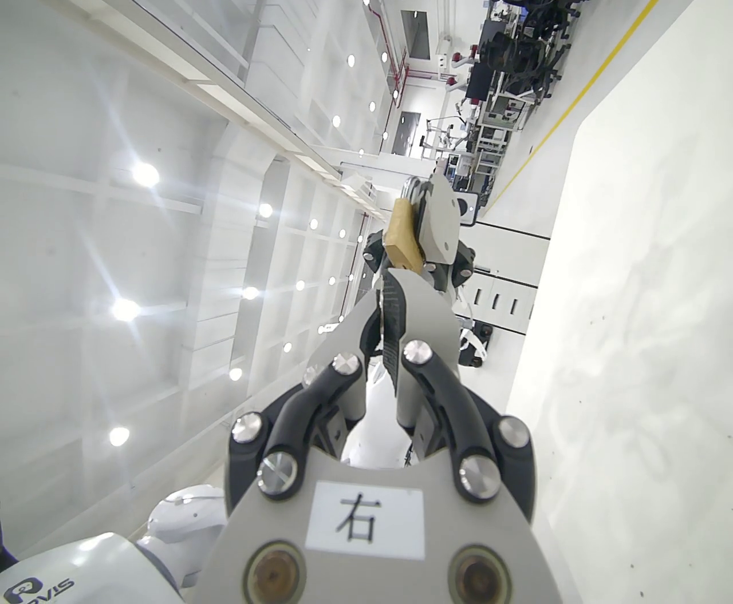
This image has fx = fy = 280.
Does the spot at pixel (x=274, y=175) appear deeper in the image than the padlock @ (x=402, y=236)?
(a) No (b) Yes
(b) Yes
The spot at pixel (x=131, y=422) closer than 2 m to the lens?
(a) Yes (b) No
(b) No
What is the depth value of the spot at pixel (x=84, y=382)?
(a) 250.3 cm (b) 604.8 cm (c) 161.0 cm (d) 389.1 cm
(a) 250.3 cm
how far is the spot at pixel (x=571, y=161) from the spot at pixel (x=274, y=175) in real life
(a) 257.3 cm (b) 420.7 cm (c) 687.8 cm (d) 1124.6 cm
(b) 420.7 cm
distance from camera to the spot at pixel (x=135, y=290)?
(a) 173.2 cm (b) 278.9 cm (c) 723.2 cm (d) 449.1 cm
(b) 278.9 cm
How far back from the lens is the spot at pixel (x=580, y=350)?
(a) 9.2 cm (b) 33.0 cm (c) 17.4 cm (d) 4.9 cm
(b) 33.0 cm
